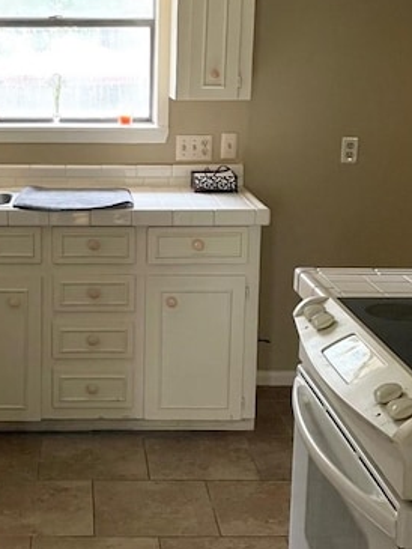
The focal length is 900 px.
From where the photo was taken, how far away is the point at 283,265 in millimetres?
4224

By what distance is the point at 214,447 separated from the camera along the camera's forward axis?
3.68 meters

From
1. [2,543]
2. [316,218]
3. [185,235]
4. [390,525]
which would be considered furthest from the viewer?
[316,218]

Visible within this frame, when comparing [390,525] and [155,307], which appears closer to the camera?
[390,525]

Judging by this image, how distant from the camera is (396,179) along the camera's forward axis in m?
4.19

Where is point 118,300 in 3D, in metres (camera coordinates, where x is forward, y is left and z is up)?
(3.59, 0.35, -0.10)

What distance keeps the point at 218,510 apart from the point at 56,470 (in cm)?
65

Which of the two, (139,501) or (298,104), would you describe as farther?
(298,104)

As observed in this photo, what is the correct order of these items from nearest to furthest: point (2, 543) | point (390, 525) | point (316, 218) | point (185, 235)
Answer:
1. point (390, 525)
2. point (2, 543)
3. point (185, 235)
4. point (316, 218)

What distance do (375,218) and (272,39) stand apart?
94 centimetres

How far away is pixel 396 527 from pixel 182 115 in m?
2.65

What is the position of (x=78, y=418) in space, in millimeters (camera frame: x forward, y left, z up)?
(3699, 525, -593)

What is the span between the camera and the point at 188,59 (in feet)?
12.6

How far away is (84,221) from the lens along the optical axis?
3.46 m

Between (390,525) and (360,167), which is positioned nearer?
(390,525)

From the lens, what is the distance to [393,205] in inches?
166

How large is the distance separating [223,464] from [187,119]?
151 cm

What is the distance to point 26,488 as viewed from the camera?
3255 mm

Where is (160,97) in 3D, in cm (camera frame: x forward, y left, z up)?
(405, 21, 80)

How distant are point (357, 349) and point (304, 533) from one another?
0.65 metres

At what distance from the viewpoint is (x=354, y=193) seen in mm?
4185

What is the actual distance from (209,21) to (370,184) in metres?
1.05

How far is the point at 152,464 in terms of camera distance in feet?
11.5
